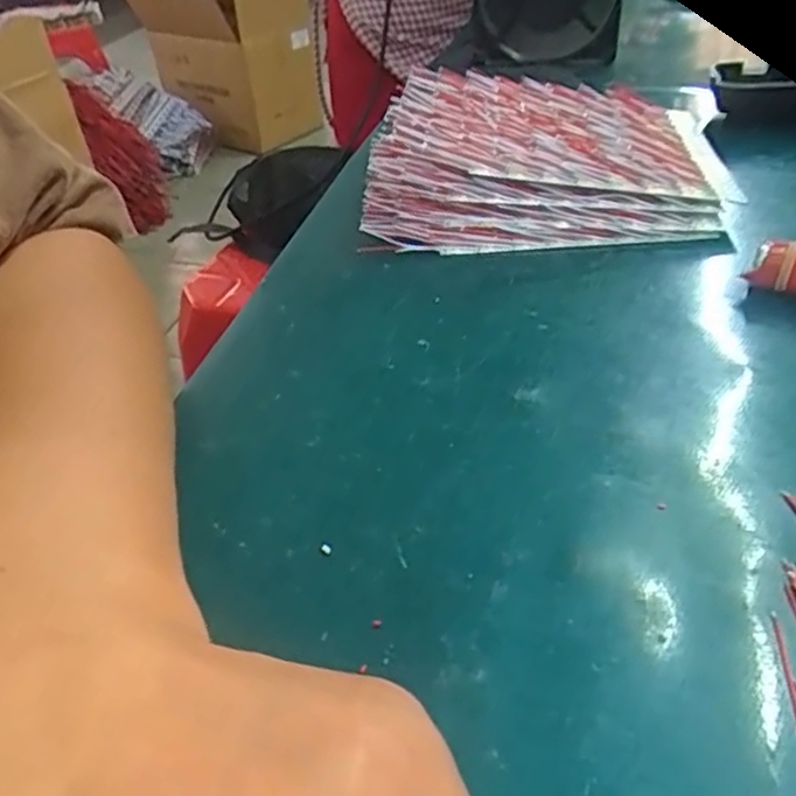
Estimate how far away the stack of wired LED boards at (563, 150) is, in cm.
42.8
